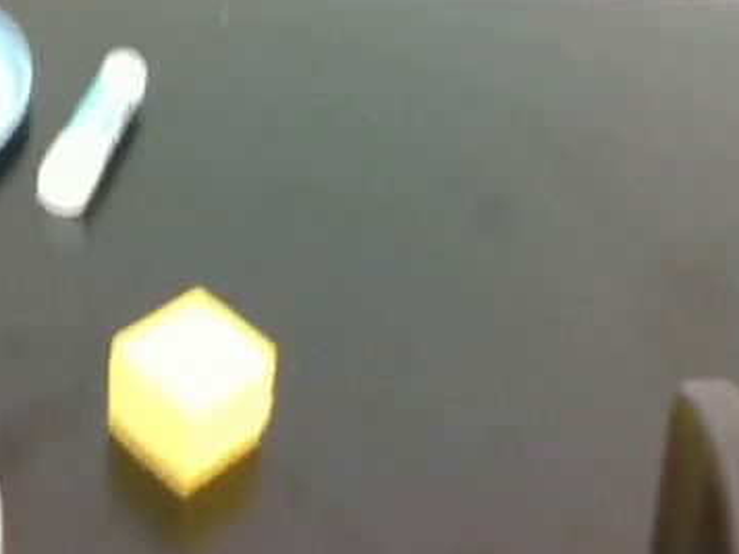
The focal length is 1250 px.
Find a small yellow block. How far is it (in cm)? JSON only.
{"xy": [189, 368], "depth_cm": 39.6}
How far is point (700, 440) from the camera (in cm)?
10.3
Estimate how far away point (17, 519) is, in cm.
38.7
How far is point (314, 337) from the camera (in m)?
0.467
